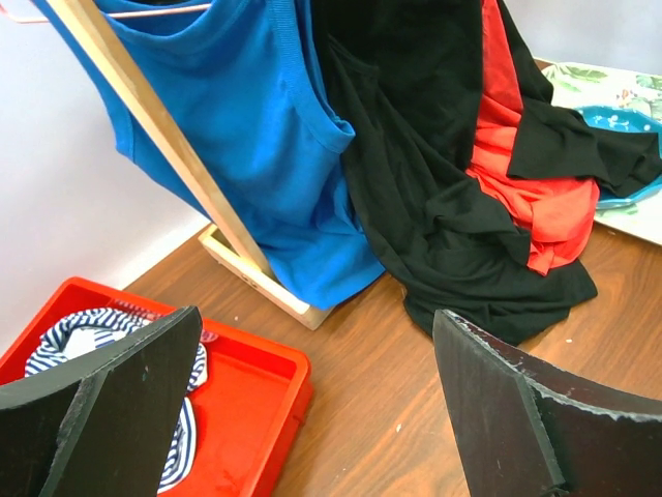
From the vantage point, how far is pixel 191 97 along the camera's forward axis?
412mm

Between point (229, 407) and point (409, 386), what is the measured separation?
0.224m

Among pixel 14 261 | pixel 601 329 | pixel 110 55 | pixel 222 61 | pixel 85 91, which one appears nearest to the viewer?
pixel 110 55

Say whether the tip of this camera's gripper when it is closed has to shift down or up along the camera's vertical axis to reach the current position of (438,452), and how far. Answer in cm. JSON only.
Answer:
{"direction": "down", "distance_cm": 18.5}

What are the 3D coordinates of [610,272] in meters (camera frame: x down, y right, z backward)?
(0.025, 0.327, -0.478)

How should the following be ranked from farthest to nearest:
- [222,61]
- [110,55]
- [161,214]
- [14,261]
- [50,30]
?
[161,214] > [14,261] > [50,30] > [222,61] > [110,55]

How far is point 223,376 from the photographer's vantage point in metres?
0.526

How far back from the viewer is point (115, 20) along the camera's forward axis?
0.373m

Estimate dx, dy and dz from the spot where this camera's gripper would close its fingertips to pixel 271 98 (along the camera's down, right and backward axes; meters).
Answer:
(-0.175, -0.057, -0.248)

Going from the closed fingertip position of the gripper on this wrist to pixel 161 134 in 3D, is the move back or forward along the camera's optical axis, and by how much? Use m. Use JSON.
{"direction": "forward", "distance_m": 0.223}

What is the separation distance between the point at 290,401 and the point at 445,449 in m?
0.169

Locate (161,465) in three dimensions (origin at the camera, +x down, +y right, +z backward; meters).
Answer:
(0.062, -0.051, -0.116)

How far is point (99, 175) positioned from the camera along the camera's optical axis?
591 mm

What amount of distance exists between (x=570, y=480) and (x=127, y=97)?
0.401 meters

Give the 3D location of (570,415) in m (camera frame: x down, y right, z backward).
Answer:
(0.026, 0.037, -0.063)

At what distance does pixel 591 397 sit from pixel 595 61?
867mm

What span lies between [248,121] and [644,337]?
48.1 cm

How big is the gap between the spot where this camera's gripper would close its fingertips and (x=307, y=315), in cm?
36.2

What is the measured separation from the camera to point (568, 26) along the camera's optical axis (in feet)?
2.380

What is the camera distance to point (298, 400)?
41.9cm

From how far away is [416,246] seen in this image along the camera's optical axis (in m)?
0.516

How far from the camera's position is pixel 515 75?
19.77 inches

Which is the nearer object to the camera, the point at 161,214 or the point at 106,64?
the point at 106,64

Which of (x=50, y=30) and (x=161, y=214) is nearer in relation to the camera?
(x=50, y=30)

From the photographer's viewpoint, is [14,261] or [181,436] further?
[14,261]

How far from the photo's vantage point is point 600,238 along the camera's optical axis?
0.506 m

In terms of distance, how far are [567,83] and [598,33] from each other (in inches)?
4.47
